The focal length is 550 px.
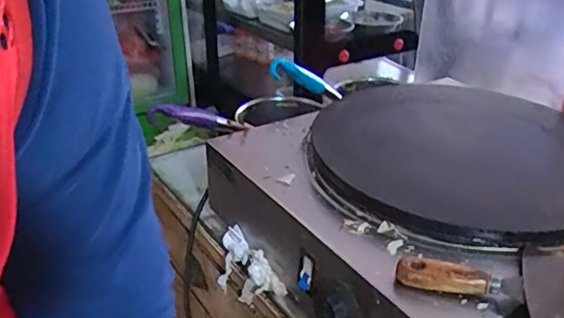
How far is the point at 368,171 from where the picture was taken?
0.74 metres

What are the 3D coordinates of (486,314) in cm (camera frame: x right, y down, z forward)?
(18.4, 14.0, 49.9)

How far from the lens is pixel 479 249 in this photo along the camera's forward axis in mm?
571

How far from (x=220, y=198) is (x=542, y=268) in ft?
1.32

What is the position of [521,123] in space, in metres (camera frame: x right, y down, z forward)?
(0.338, -0.050, 0.781)

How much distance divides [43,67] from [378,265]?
41.2 cm

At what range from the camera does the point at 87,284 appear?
0.30 meters

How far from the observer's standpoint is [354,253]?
0.57 meters

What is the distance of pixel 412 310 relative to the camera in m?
0.50

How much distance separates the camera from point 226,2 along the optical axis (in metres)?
1.86

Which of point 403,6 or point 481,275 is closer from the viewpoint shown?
point 481,275

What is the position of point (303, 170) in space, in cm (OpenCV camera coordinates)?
(2.7, 1.4, 70.4)

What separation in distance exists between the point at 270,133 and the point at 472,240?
330mm

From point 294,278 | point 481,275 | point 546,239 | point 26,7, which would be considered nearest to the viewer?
point 26,7

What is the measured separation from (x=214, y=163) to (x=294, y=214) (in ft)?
0.61

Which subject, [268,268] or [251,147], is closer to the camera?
[268,268]

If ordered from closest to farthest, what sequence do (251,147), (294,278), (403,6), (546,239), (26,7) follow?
(26,7) < (546,239) < (294,278) < (251,147) < (403,6)

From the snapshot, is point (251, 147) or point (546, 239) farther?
point (251, 147)

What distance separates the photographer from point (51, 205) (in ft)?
0.84

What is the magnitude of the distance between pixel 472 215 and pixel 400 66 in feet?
4.32

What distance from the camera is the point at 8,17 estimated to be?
7.61 inches

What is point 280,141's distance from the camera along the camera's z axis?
77.5 centimetres

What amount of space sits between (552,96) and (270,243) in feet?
2.05
